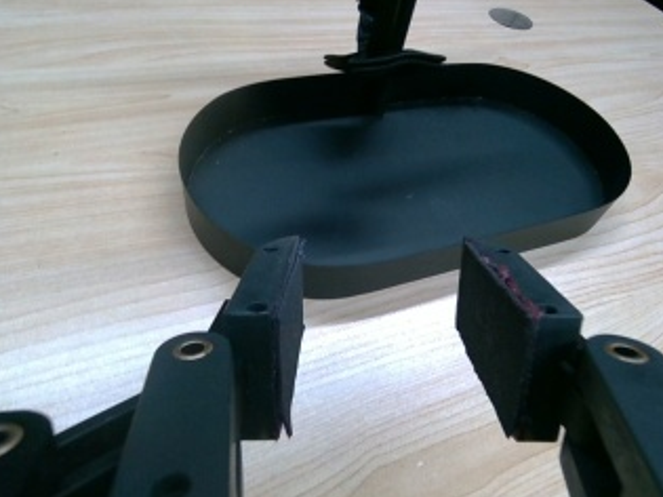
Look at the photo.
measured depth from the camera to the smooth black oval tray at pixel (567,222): 10 in
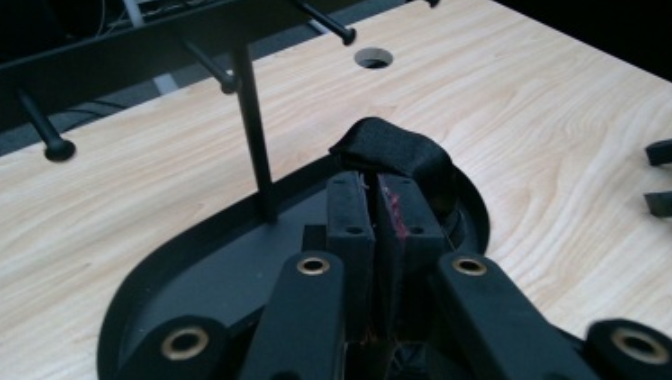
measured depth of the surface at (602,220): 13 in
